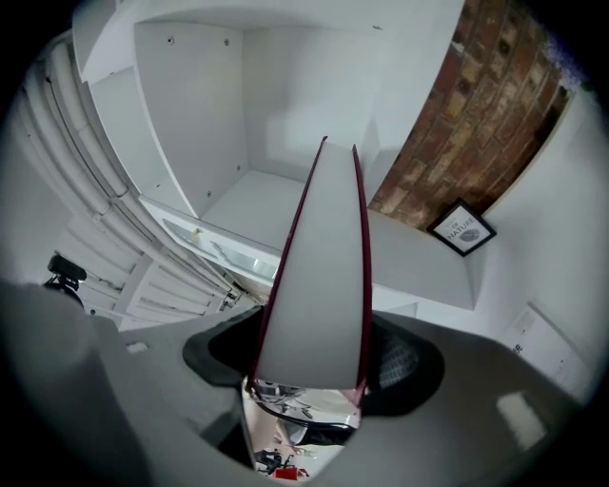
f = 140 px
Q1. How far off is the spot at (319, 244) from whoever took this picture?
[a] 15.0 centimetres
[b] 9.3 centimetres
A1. b

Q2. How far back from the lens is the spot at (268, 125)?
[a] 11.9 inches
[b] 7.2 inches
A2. a

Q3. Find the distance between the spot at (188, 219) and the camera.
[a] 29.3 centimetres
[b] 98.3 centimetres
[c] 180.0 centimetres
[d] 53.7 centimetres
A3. a

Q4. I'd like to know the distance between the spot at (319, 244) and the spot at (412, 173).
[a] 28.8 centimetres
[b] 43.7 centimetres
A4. b

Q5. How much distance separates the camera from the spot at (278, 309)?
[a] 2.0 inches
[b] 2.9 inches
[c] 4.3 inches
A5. b

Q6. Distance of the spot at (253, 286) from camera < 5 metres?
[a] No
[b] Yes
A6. b

